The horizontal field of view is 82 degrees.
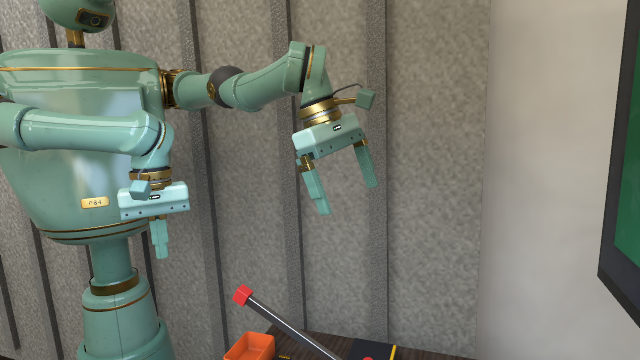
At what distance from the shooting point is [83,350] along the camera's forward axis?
1.051 m

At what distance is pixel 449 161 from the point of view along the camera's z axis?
109.0 cm

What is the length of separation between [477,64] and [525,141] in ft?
1.260

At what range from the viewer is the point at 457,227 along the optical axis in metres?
1.119

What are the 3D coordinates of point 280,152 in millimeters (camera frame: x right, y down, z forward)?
(-131, -91, 1233)

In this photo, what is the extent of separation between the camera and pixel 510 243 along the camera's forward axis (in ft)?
4.311

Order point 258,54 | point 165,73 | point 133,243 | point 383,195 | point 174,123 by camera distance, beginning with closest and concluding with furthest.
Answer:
point 165,73
point 383,195
point 258,54
point 174,123
point 133,243

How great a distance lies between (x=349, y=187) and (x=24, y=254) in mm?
1723

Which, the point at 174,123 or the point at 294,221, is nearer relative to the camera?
the point at 294,221

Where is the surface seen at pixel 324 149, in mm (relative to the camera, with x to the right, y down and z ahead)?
(7, -46, 555)

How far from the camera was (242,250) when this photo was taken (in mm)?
1400

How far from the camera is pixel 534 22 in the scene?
116.2 centimetres

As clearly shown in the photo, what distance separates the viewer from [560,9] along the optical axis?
3.719 feet

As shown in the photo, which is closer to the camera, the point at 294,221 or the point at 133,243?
the point at 294,221

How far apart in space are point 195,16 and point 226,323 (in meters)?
1.157

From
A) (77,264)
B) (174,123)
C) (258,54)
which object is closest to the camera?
(258,54)

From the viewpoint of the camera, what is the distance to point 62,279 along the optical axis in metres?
1.786

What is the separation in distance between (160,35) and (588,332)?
72.06 inches

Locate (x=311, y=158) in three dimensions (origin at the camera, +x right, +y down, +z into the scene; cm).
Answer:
(-1.3, -3.3, 56.5)

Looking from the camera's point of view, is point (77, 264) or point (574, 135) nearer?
point (574, 135)

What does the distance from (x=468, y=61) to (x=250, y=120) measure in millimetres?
708

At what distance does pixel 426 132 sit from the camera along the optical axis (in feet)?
3.593

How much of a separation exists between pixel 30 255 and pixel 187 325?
0.892 m
